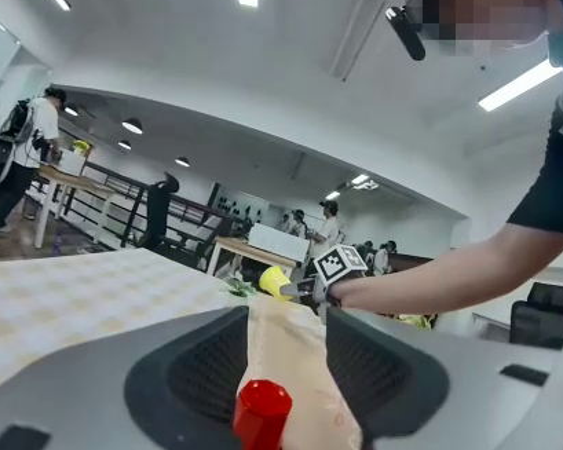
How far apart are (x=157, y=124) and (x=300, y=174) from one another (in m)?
4.243

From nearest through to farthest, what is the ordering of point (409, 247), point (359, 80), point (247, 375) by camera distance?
point (247, 375), point (359, 80), point (409, 247)

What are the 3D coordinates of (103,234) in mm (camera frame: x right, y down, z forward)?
(-2520, 174, 2468)

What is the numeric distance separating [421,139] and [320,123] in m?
1.685

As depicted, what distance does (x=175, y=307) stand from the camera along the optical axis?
414 mm

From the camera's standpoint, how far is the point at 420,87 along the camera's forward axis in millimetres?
2232

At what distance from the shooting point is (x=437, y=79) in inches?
77.27

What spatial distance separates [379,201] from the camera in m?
5.550

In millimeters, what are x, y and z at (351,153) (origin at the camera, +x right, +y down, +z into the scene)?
(943, -958, 2607)

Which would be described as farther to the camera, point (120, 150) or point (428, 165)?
point (120, 150)

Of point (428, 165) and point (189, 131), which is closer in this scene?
point (428, 165)

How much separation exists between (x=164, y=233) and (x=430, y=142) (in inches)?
153.69

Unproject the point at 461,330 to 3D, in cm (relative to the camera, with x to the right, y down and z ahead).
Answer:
(267.1, 164.8, 235.2)

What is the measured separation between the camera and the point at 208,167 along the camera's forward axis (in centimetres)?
508.3

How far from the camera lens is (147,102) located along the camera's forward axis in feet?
8.487

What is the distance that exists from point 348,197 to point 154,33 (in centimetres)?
551.3

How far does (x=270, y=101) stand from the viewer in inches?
101.73

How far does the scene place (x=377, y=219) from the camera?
213.14 inches

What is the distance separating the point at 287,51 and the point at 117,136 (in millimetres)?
5646

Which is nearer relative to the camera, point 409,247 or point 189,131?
point 409,247

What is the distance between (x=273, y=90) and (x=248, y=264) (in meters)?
2.734

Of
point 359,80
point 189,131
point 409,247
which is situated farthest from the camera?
point 189,131

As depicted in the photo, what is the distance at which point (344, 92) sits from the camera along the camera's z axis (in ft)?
8.739
